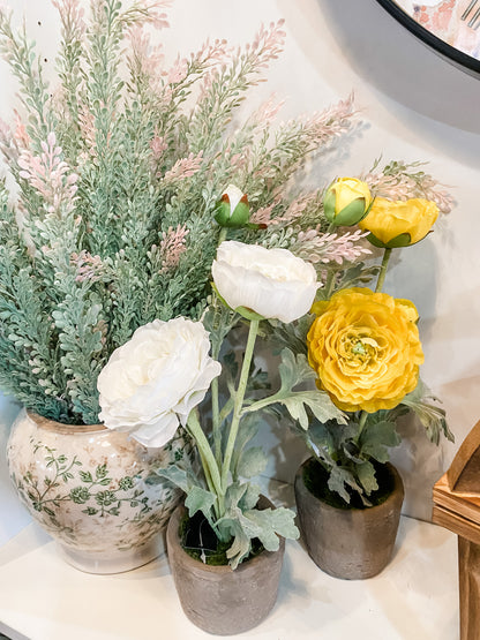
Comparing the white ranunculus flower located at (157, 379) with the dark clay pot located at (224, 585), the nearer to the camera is the white ranunculus flower.
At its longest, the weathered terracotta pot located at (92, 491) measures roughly 156 millimetres.
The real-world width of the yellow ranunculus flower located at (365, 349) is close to 99 millimetres.
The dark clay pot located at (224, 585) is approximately 93 millimetres in width.
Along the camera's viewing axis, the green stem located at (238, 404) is 718 millimetres out.
